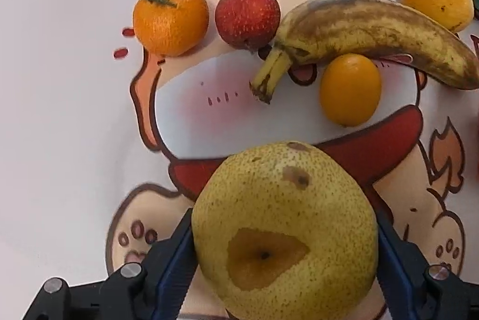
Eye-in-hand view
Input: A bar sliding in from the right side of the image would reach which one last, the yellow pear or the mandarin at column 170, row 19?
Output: the mandarin
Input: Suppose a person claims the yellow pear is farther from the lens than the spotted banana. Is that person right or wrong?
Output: wrong
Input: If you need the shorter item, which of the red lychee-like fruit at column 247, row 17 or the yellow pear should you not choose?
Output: the yellow pear
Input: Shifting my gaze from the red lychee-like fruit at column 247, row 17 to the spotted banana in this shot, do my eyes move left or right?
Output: right
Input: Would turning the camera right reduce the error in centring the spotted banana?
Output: yes
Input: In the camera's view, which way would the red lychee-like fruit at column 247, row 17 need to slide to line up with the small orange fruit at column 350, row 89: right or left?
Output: right
